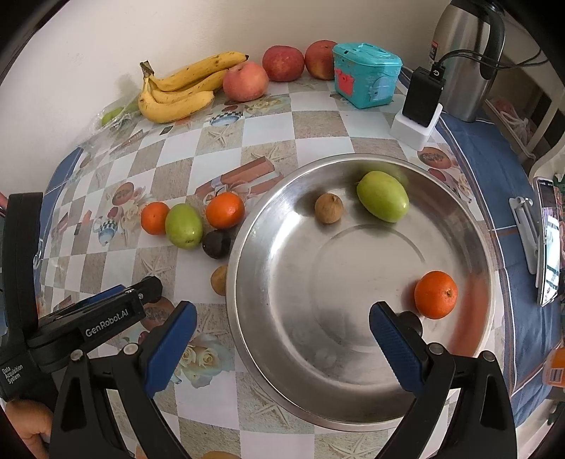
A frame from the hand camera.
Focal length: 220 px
From the camera, how far is the steel bowl near (x=268, y=212)?
Answer:
~17.8 cm
Estimate, in the real 3D scene, the distance from the green fruit near (x=383, y=196) to the steel bowl near (x=268, y=212).
Answer:
~9.7 cm
Verify: width of the small brown fruit near (x=328, y=208) > 6.1 cm?
Answer:
no
farther from camera: the green fruit near (x=383, y=196) or the teal box near (x=367, y=74)?
Answer:
the teal box
